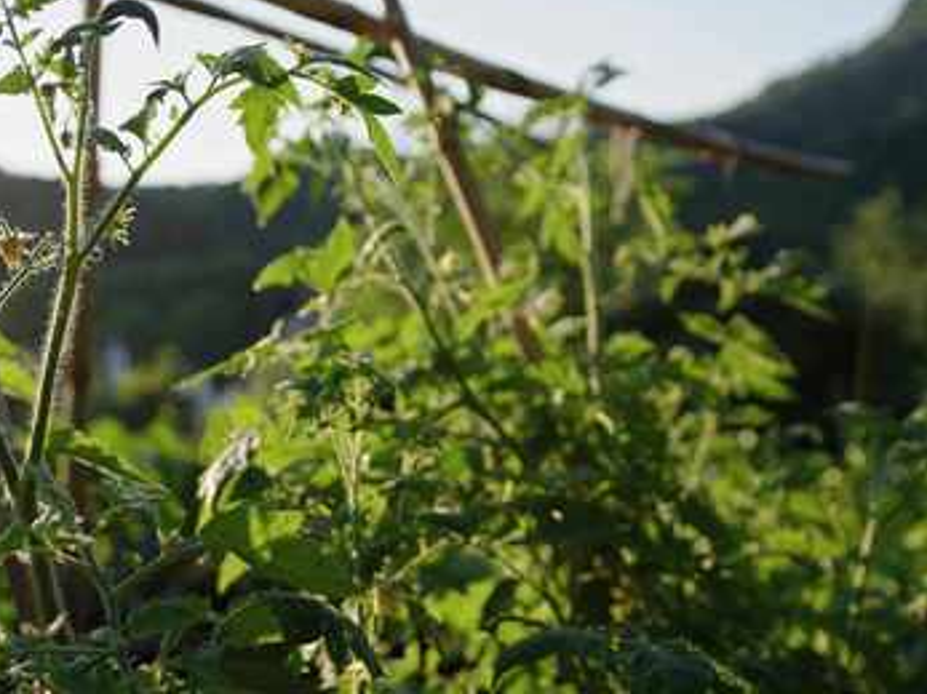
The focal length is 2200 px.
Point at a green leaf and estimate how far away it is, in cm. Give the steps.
Location: (279, 548)
Edge pixels: (212, 519), (353, 585)
Span in the image = √((353 - 212)² + (585 - 519)²) = 156 px
True span ≈ 15.8 cm
Distance = focal length · true span / span in the image = 2200 · 15.8 / 156 = 222.8 cm
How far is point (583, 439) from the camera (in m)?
3.130
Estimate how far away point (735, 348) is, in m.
3.424
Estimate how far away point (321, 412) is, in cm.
251.0
